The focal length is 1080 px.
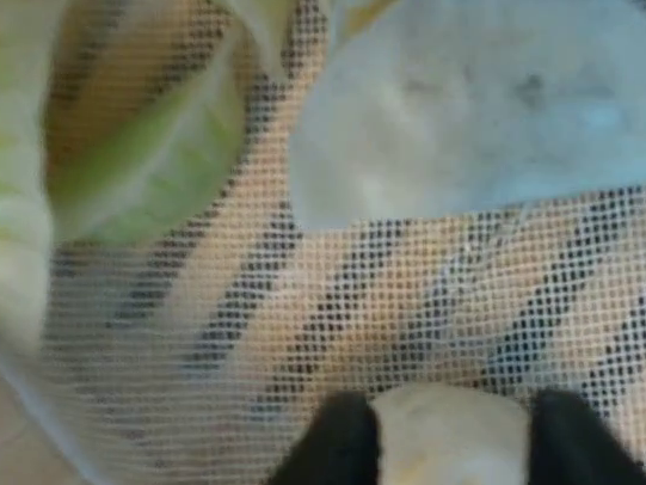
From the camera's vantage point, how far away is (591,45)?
0.13 metres

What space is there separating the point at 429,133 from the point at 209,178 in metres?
0.04

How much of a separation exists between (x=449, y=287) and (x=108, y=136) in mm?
53

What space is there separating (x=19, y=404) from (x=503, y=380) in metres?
0.07

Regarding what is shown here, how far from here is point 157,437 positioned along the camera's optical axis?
0.17 metres

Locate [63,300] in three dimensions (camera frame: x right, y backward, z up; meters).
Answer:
(-0.038, -0.166, -0.009)

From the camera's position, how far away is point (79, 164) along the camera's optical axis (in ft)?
0.51

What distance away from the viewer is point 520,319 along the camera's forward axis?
150 mm

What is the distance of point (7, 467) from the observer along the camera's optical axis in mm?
148

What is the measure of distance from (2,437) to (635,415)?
86 mm

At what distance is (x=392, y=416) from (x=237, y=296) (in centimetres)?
2.9

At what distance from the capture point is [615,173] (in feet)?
0.44

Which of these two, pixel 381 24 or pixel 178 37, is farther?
pixel 178 37

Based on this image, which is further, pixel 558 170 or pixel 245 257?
pixel 245 257

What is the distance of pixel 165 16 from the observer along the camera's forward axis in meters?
0.16

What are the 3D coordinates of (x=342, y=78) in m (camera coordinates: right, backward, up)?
(0.002, -0.134, 0.020)

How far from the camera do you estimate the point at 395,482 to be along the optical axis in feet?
0.49

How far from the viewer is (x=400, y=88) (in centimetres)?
13.3

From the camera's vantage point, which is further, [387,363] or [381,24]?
[387,363]

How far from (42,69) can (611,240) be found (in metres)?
0.08

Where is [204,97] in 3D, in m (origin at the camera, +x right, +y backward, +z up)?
(-0.016, -0.148, 0.020)
